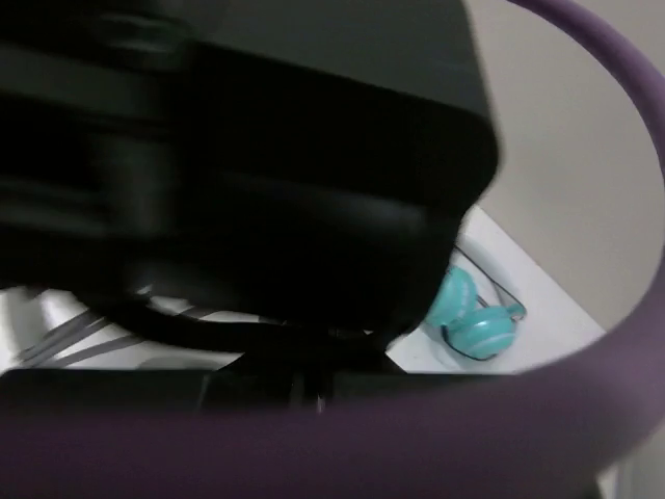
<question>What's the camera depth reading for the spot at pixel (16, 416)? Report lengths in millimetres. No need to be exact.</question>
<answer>31</answer>
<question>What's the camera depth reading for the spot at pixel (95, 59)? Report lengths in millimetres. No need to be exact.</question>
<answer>47</answer>
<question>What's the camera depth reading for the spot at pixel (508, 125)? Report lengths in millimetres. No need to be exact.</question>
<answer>634</answer>
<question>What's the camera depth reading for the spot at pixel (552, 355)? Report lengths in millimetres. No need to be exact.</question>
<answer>651</answer>
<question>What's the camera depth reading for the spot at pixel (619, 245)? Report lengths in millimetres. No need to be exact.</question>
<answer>644</answer>
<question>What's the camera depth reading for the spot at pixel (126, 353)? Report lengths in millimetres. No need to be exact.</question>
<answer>375</answer>
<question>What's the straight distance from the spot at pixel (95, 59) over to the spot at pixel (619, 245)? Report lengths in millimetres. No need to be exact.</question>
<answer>762</answer>
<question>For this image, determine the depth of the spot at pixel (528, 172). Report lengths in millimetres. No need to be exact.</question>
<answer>658</answer>
